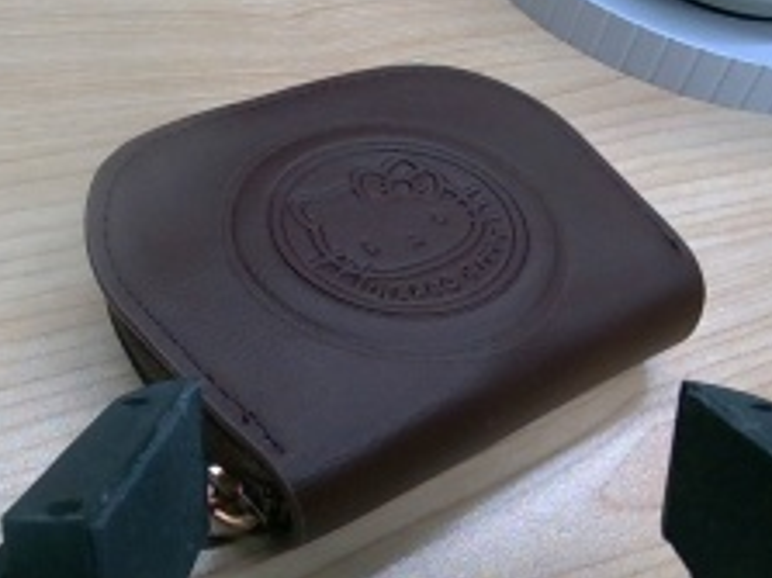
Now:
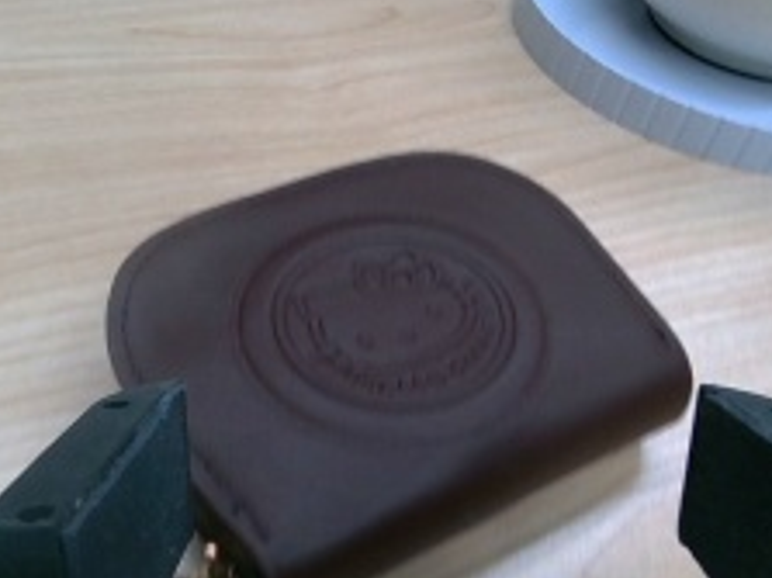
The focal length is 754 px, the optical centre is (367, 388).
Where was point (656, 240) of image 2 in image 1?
[642, 169]
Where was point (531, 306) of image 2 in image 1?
[539, 215]
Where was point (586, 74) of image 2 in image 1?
[563, 6]
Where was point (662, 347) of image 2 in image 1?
[677, 258]
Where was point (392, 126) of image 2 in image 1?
[368, 54]
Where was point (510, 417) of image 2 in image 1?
[528, 324]
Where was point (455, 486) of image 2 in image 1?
[476, 395]
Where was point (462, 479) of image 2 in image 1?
[483, 388]
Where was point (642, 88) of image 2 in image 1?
[620, 19]
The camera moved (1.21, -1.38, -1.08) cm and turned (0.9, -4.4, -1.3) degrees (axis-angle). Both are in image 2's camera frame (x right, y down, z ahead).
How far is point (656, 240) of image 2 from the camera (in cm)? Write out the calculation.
Same point in image 1: (642, 169)
Lens distortion: small
Corrected for the turn = (642, 169) rotated by (-0.9, 4.4, 1.3) degrees = (713, 182)
Shift in y = 182 - 240 = -58 px
Pixels from centre = 182 - 388 = -206 px
Depth = (focal length × move down - pixels from centre × move ahead) / shift = (754 × (-1.38) - (-206) × (-1.08)) / (-58) = (-1040.52 - 222.48) / (-58) = -1263 / (-58) = 21.8 cm
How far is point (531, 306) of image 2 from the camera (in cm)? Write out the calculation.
Same point in image 1: (539, 215)
Lens distortion: small
Corrected for the turn = (539, 215) rotated by (-0.9, 4.4, 1.3) degrees = (604, 229)
Shift in y = 229 - 306 = -77 px
Pixels from centre = 229 - 388 = -159 px
Depth = (focal length × move down - pixels from centre × move ahead) / shift = (754 × (-1.38) - (-159) × (-1.08)) / (-77) = (-1040.52 - 171.72) / (-77) = -1212.24 / (-77) = 15.7 cm
